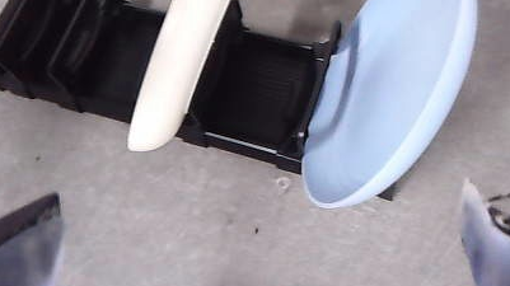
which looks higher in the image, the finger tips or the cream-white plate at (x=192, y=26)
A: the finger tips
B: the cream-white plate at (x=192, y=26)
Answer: B
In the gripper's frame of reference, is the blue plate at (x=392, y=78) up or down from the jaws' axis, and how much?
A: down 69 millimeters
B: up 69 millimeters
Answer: A
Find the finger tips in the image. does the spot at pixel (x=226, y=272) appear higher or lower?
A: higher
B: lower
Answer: B
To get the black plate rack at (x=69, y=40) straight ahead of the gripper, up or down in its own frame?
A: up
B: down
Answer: B
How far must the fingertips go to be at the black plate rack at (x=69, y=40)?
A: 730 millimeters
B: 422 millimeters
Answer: B
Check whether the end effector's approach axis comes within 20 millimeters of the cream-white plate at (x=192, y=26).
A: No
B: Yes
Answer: A
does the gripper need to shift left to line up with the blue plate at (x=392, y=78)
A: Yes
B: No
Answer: B
